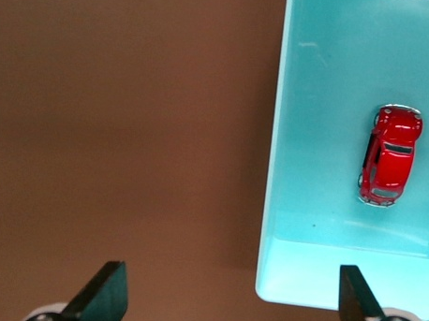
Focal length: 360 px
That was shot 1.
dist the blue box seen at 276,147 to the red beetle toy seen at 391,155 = 4.9 inches
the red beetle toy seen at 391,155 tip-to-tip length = 4.2 inches
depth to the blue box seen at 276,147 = 12.5 inches
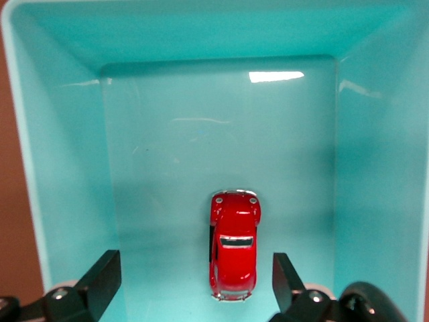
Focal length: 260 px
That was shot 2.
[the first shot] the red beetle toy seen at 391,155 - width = 1.9 inches
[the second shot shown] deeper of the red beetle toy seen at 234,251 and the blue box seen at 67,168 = the red beetle toy
